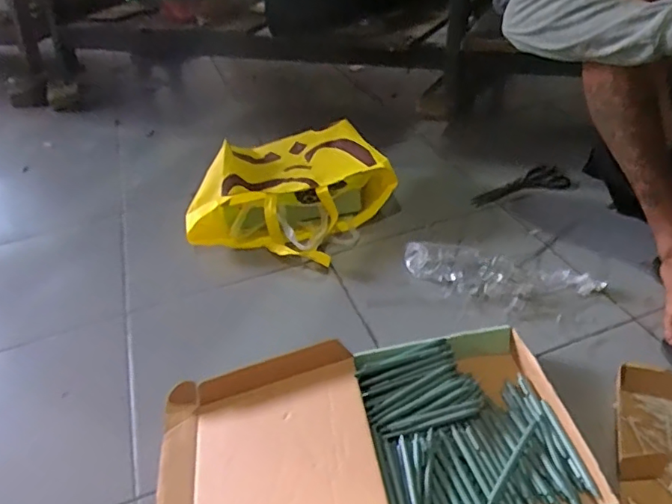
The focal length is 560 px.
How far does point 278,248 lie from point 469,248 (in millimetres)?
388

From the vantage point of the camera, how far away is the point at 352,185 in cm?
119.5

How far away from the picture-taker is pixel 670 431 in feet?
2.48

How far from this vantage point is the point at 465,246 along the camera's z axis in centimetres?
109.1

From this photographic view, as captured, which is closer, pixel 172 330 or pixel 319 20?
pixel 172 330

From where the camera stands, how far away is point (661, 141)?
2.876 feet

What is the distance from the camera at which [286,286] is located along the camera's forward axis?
3.596ft

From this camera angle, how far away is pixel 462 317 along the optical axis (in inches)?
38.25

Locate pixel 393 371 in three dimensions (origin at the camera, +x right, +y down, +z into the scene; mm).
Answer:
(84, 175, 821)

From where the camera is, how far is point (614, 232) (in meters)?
1.12

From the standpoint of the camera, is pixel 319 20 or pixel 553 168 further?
pixel 319 20

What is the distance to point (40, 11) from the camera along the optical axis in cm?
202.1

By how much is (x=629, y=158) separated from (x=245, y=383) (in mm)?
684

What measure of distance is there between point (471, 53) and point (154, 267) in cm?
96.0

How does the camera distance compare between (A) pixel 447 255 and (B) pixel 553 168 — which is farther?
(B) pixel 553 168

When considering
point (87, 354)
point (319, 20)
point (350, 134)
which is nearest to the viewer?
point (87, 354)

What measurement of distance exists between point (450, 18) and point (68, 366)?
118.0 cm

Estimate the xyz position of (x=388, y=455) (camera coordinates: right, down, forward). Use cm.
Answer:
(6.7, 26.4, 72.8)

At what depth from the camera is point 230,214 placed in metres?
1.18

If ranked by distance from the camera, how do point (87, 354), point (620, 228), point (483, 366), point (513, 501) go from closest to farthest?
point (513, 501)
point (483, 366)
point (87, 354)
point (620, 228)

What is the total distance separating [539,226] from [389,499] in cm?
70.0

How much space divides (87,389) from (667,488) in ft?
2.84

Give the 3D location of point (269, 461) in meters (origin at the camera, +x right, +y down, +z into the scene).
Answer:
(-0.087, 0.276, 0.741)
